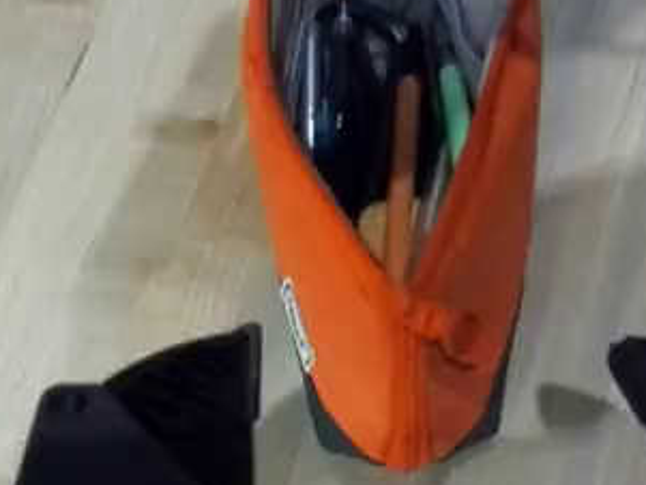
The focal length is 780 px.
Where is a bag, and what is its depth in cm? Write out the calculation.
Location: (402, 340)
Opposite edges: (262, 192), (533, 192)
Size in the image = 533 - 262 = 271 px
Actual size: about 10.1 cm
Depth = focal length * actual size / size in the image = 780 * 10.1 / 271 = 29.1 cm
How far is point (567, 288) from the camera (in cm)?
35.0
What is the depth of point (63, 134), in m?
0.413
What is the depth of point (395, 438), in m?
0.286
